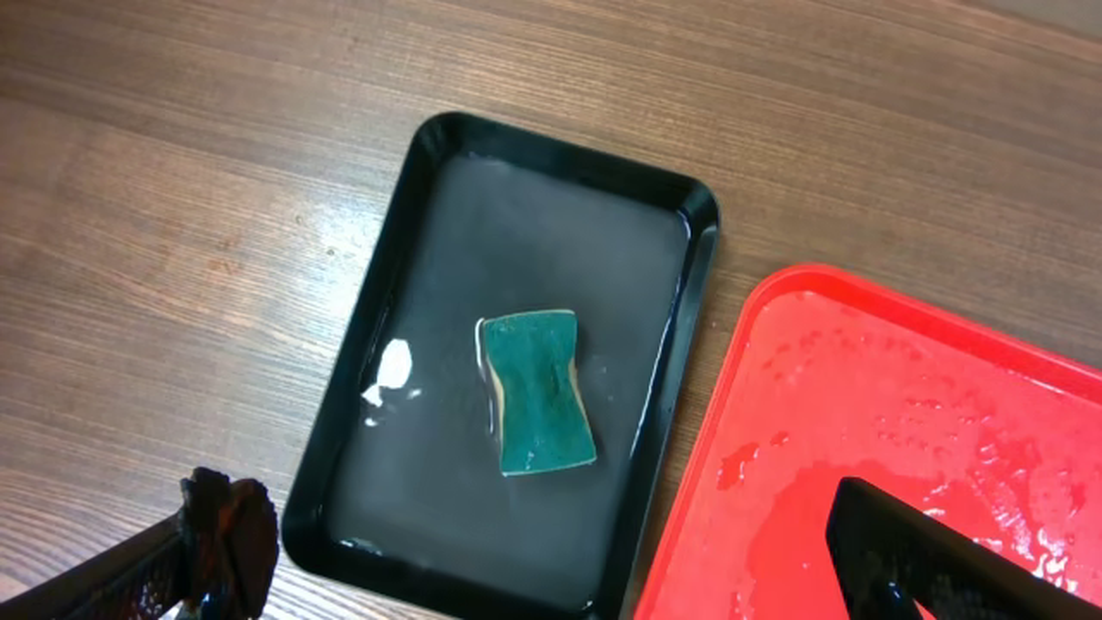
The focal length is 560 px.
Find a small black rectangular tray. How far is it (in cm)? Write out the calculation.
Pixel: (538, 224)
Opposite edges: (346, 332), (671, 424)
Apparent span = sqrt((671 - 346)**2 + (424 - 332)**2) = 338 px
Real span ~ 19.6 cm
Depth = focal length * real span / apparent span = 560 * 19.6 / 338 = 32.5 cm
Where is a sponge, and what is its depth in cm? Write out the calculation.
Pixel: (526, 341)
Opposite edges: (524, 314), (547, 471)
Apparent span = sqrt((547 - 524)**2 + (471 - 314)**2) = 159 px
Real span ~ 8.9 cm
Depth = focal length * real span / apparent span = 560 * 8.9 / 159 = 31.3 cm
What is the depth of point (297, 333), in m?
0.350
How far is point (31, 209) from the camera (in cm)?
36.2
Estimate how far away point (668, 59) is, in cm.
38.5
